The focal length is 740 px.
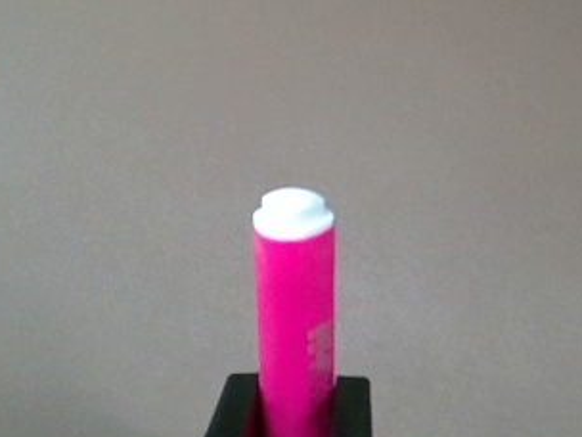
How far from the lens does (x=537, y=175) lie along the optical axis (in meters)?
0.308

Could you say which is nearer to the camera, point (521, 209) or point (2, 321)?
point (521, 209)

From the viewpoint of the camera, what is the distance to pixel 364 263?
0.307m

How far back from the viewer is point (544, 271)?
29.3cm

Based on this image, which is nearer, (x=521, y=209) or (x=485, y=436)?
(x=485, y=436)

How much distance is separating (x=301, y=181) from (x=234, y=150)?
3.5cm

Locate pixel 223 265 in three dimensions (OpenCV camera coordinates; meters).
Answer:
(-0.028, 0.019, 0.317)

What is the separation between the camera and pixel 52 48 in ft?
1.220

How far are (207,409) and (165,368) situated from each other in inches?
0.94

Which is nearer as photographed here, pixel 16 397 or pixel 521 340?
pixel 521 340

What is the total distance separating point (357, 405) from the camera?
0.480 ft

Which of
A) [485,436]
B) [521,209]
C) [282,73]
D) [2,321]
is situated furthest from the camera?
[282,73]

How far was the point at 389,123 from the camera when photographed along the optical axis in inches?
12.88

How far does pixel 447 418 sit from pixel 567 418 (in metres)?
0.044

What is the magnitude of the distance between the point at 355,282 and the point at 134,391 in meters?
0.097

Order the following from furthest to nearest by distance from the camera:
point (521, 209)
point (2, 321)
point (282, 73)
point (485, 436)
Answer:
point (282, 73)
point (2, 321)
point (521, 209)
point (485, 436)

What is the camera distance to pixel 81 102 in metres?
0.358

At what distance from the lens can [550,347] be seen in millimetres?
283

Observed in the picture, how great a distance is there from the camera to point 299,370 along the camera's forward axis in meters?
0.135

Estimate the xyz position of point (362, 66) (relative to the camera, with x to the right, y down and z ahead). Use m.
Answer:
(0.034, -0.071, 0.340)

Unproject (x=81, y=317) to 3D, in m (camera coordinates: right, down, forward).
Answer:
(-0.086, 0.040, 0.319)

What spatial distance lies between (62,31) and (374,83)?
0.161 m

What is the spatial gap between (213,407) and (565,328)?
14.0cm
